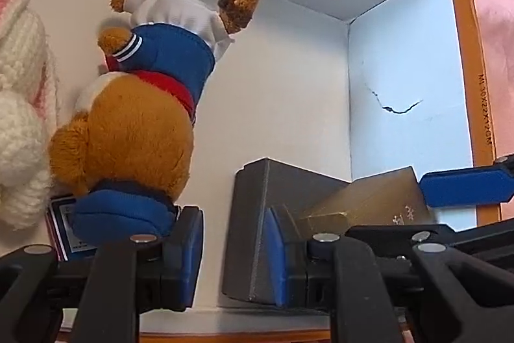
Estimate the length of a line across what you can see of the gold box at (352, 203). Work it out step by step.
Actual span ≈ 5.9 cm
Endpoints: (310, 209), (421, 194)
Span in the image = √((421 - 310)² + (209 - 194)²) = 112 px
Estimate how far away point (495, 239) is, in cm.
13.8
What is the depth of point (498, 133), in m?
0.385
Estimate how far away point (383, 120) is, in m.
0.308
